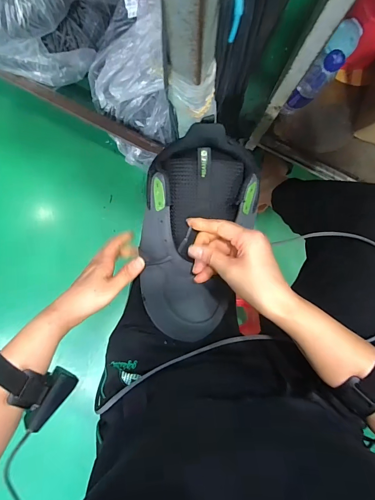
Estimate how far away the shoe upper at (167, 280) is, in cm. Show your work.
Edges: (210, 123), (185, 342)
Actual size ≈ 28.8 cm
Size in the image = √((210 - 185)² + (342 - 123)²) = 220 px
Focal length ≈ 310 px
Depth = focal length · actual size / size in the image = 310 · 28.8 / 220 = 40.6 cm
